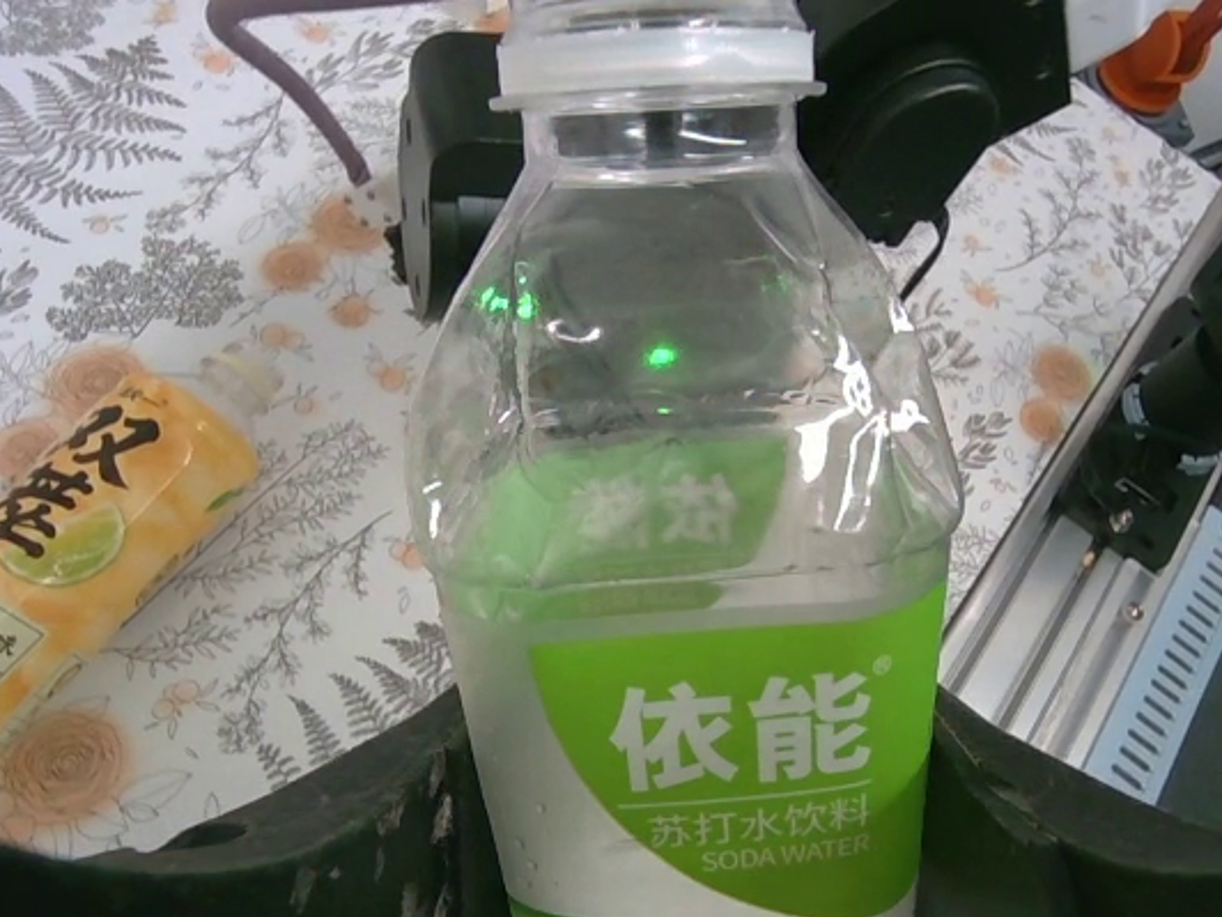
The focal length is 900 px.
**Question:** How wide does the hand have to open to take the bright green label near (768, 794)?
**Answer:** 3.6 cm

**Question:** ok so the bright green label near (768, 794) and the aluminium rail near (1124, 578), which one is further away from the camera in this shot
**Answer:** the aluminium rail

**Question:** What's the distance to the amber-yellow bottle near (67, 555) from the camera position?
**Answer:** 31.9 cm

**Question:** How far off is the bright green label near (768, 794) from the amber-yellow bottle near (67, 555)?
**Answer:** 32.6 cm

